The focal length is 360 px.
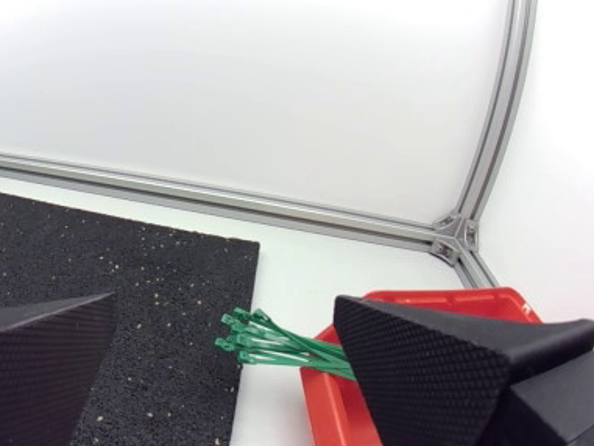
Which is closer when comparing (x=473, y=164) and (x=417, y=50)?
(x=417, y=50)

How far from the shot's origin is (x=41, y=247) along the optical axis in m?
0.380

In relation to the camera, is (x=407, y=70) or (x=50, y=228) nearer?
(x=50, y=228)

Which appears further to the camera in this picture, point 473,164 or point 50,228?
point 473,164

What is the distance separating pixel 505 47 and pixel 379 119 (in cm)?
27.5

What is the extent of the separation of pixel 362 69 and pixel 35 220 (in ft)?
1.832

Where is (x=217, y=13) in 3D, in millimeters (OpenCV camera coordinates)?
(-109, -321, 464)

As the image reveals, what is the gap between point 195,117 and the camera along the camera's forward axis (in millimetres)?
547

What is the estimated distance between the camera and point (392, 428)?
0.243 feet

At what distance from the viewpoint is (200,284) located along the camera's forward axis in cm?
40.7

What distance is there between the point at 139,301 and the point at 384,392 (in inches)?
13.51

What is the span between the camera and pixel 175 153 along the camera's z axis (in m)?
0.574

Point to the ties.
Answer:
[282,343]

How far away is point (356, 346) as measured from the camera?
93mm

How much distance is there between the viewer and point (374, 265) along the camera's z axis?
55.5 centimetres

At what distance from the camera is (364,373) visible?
0.089 m

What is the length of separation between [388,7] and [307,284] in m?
0.437

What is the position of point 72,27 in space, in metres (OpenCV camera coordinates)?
(-0.367, -0.339, 0.446)
